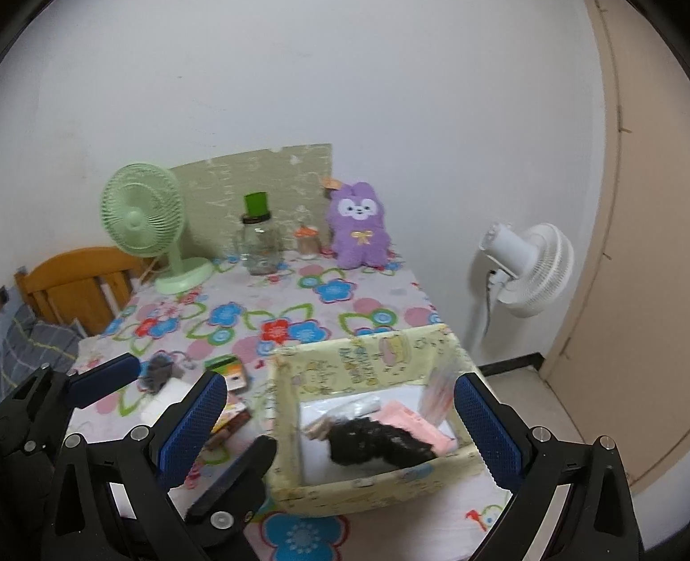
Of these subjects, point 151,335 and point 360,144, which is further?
point 360,144

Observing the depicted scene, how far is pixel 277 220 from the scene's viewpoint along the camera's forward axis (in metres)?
0.711

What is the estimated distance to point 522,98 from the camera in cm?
57.1

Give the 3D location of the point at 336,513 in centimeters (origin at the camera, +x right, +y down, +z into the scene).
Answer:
(-0.6, 19.9, 17.3)

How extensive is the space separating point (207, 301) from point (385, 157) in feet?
1.812

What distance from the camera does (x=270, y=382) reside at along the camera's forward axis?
0.227 metres

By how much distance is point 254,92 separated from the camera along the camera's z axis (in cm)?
53.8

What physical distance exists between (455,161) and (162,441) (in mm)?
810

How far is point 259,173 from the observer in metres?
0.643

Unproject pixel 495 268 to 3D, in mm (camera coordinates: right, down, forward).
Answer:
(428, -39, 700)

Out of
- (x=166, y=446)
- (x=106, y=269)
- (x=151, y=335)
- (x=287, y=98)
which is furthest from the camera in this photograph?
(x=106, y=269)

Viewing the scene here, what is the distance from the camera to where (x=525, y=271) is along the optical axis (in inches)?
24.85

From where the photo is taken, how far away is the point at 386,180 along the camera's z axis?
0.688 meters

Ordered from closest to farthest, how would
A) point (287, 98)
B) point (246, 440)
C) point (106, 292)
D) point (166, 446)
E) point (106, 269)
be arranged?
1. point (166, 446)
2. point (246, 440)
3. point (287, 98)
4. point (106, 269)
5. point (106, 292)

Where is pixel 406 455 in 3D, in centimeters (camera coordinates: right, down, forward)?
(5.8, 16.2, 21.4)

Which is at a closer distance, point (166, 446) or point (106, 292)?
point (166, 446)

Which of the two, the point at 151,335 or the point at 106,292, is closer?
the point at 151,335

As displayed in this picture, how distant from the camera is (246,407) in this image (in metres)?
0.283

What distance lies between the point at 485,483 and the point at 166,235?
0.668 meters

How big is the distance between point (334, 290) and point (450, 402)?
34.7cm

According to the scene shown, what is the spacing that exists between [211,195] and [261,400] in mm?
565

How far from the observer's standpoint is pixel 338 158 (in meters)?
0.651

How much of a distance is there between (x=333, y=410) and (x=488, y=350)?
1.048 m
